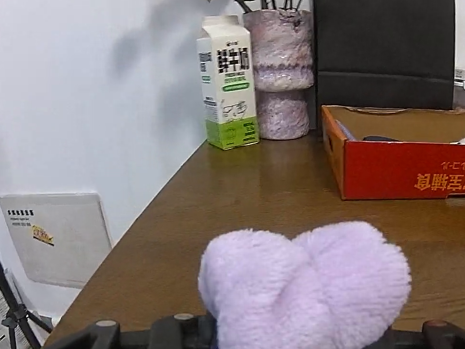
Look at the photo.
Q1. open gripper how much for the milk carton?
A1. 8.8 centimetres

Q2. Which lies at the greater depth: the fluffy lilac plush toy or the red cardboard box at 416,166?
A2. the red cardboard box

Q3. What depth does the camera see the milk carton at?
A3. 53.8 centimetres

